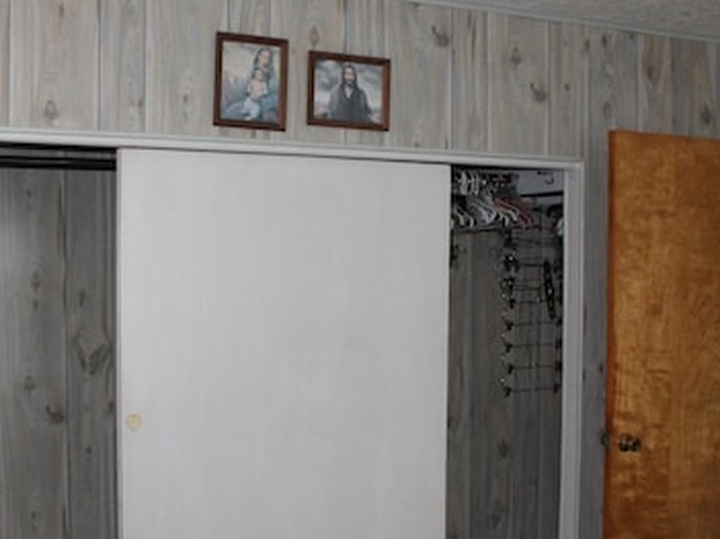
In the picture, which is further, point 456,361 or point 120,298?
point 456,361

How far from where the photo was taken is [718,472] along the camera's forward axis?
4261mm

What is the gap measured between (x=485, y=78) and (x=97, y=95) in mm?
1473

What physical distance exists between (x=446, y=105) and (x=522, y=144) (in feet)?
1.17

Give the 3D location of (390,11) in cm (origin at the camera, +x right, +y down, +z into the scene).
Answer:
(11, -94, 391)

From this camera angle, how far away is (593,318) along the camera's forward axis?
169 inches

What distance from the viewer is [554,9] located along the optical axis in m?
4.07

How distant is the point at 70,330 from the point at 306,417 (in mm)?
1375

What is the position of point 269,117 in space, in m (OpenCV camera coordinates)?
(-0.31, -0.53, 3.70)

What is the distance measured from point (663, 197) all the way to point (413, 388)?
1197mm

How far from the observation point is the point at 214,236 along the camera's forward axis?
3660 mm

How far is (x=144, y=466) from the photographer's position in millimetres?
3543

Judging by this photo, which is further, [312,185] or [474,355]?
[474,355]

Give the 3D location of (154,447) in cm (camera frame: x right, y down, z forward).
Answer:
(-70, 61, 356)

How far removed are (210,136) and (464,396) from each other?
2376mm

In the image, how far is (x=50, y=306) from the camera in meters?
4.59

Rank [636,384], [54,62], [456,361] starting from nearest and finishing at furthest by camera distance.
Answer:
[54,62], [636,384], [456,361]

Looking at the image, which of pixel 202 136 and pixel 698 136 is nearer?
pixel 202 136

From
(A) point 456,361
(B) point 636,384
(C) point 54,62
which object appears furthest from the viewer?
(A) point 456,361

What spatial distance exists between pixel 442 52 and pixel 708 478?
1981mm

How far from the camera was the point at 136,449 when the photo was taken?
3.53m

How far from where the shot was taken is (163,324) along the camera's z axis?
11.8 feet

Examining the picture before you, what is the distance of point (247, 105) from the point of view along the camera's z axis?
366 cm
